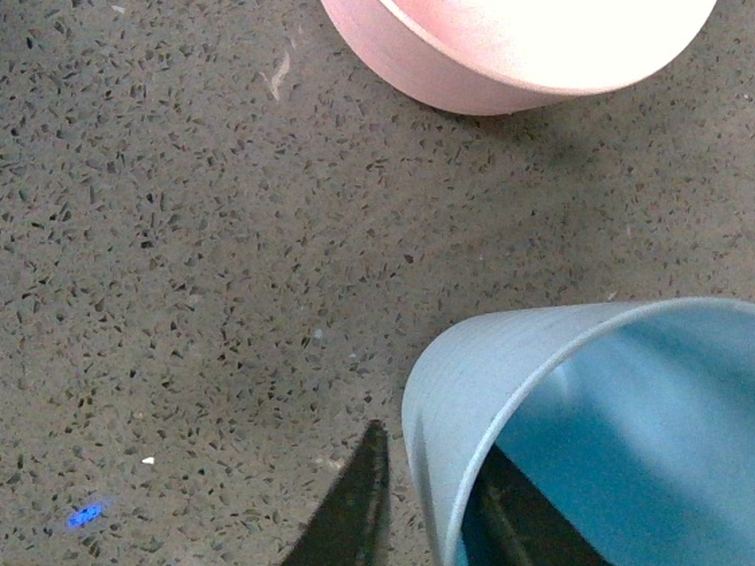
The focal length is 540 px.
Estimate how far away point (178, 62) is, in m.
0.143
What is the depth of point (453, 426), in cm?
8.4
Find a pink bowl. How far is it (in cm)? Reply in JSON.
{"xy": [527, 39], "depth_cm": 16.6}
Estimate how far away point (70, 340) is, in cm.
13.2
